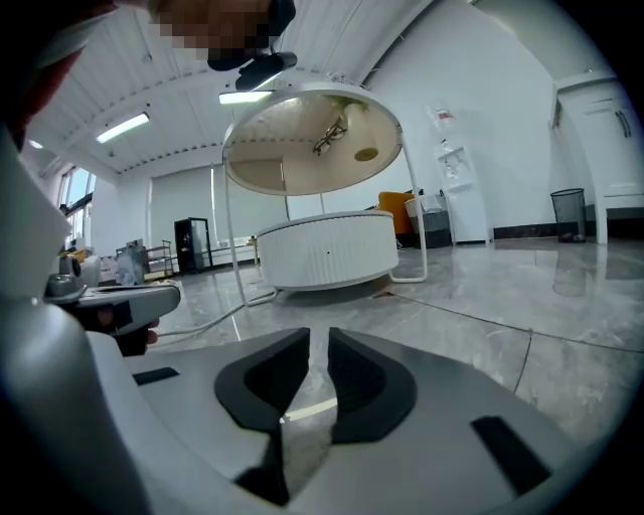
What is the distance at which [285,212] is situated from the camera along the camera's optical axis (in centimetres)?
365.0

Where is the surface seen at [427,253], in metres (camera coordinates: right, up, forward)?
(0.658, 0.010, 0.830)

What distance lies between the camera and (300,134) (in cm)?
36.3

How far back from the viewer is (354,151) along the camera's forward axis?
1.564 ft

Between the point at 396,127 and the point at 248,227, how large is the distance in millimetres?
3633

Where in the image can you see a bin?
(569, 214)

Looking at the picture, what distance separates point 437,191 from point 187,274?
4.050 m

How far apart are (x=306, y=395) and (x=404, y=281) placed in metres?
0.379

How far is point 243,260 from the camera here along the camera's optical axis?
3.143 metres

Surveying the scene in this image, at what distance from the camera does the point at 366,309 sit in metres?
0.285

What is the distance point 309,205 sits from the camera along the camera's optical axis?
11.859 ft

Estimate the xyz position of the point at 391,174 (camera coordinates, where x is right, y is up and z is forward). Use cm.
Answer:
(98.2, 112.5, 184.6)

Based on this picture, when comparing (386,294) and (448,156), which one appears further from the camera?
(448,156)

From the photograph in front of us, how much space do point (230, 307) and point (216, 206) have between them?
3.726 meters

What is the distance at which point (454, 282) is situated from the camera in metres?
0.312

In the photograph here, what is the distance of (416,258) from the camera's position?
2.504 ft

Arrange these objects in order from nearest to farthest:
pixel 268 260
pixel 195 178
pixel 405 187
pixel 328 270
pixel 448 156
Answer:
pixel 328 270, pixel 268 260, pixel 448 156, pixel 405 187, pixel 195 178

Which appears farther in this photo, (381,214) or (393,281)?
(393,281)

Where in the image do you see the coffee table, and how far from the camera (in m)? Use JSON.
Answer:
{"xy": [328, 249], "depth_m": 0.313}
